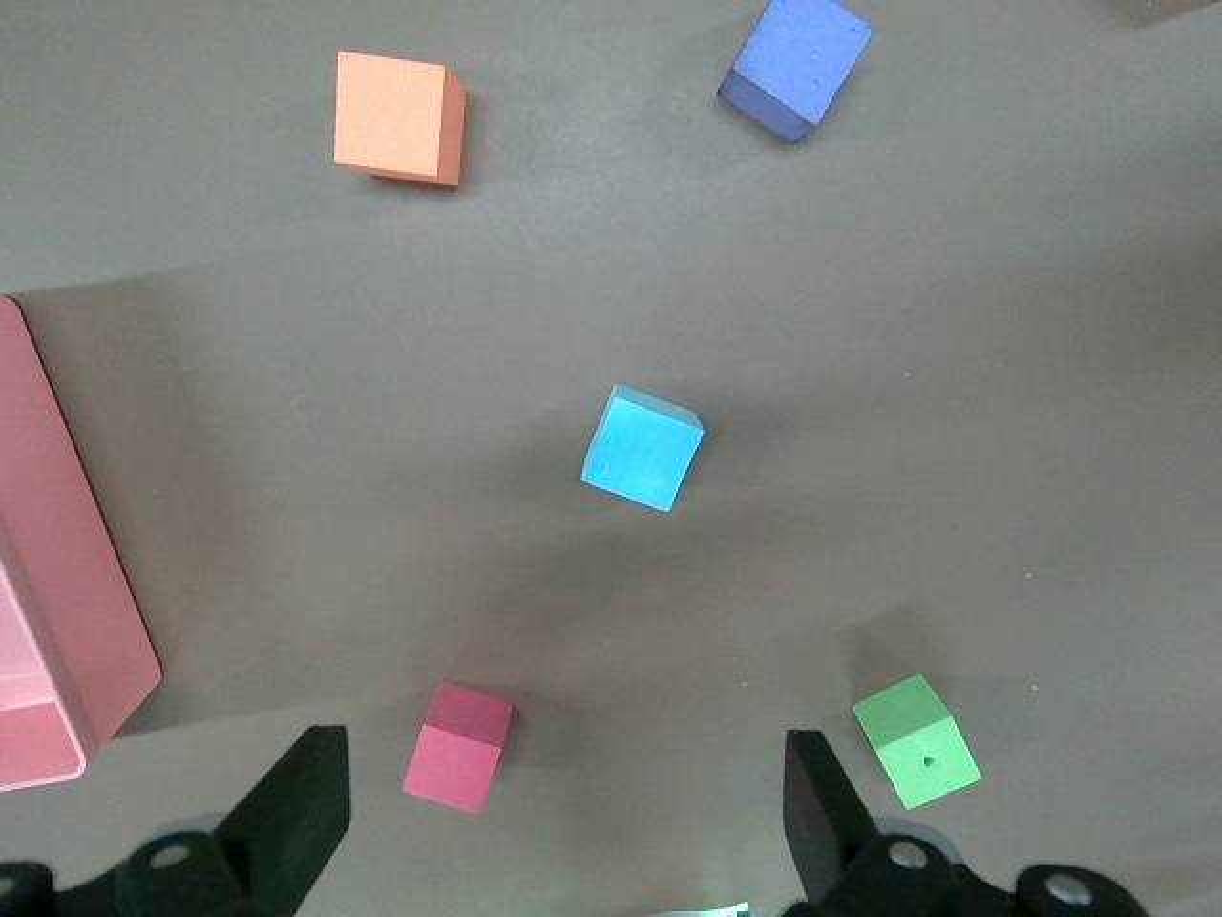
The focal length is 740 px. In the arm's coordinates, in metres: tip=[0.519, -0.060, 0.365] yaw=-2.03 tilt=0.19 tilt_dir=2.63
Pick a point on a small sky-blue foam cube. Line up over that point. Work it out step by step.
Small sky-blue foam cube: at (646, 438)
Where the gripper would land: (604, 427)
Offset right in the picture ≈ 0.026 m
Offset up in the picture ≈ -0.007 m
Picture right, in the arm's axes = (cos(yaw), sin(yaw)) = (cos(-2.03), sin(-2.03)) = (-0.443, -0.896)
Picture up, in the arm's axes = (-sin(yaw), cos(yaw)) = (0.896, -0.443)
Move = offset right · picture right + offset up · picture up = 0.026 · (-0.443, -0.896) + (-0.007) · (0.896, -0.443) = (-0.018, -0.020) m
Goal = tip + move = (0.519, -0.060) + (-0.018, -0.020) = (0.501, -0.080) m
Distance to move = √((-0.018)² + (-0.020)²) = 0.027 m
Lined up to begin with (within 0.02 m)? 0.027 ≥ 0.02, so no
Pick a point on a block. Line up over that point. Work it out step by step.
Block: at (804, 46)
Where the gripper would land: (604, 427)
Offset right in the picture ≈ 0.117 m
Offset up in the picture ≈ 0.216 m
Picture right, in the arm's axes = (cos(yaw), sin(yaw)) = (cos(-2.03), sin(-2.03)) = (-0.443, -0.896)
Picture up, in the arm's axes = (-sin(yaw), cos(yaw)) = (0.896, -0.443)
Move = offset right · picture right + offset up · picture up = 0.117 · (-0.443, -0.896) + 0.216 · (0.896, -0.443) = (0.142, -0.201) m
Goal = tip + move = (0.519, -0.060) + (0.142, -0.201) = (0.661, -0.261) m
Distance to move = √(0.142² + (-0.201)²) = 0.246 m
Lined up to begin with (within 0.02 m)? 0.246 ≥ 0.02, so no
